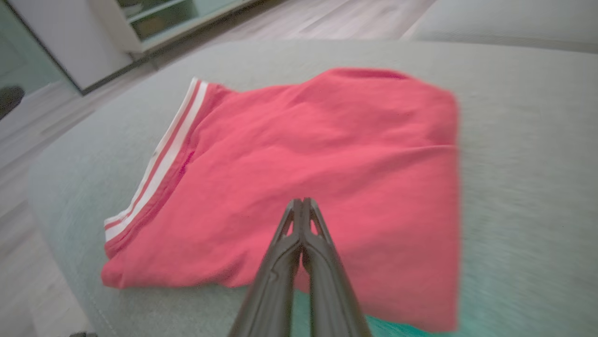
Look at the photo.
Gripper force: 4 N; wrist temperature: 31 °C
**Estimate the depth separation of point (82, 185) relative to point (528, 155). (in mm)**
It's 122 mm deeper.

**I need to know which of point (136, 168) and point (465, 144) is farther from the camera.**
Point (136, 168) is further.

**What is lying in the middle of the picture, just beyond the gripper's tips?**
It is a piece of folded red fabric with white stripes along one edge, probably a garment.

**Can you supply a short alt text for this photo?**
A robot gripper points toward a folded red cloth with a white-striped edge.

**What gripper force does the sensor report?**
4 N

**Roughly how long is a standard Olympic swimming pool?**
50 metres

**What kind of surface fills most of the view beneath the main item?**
It is a flat, grey-green surface with a rounded edge on the left.

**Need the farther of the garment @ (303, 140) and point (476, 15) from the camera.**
That would be point (476, 15).

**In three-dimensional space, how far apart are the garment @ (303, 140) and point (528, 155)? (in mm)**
Approximately 147 mm.

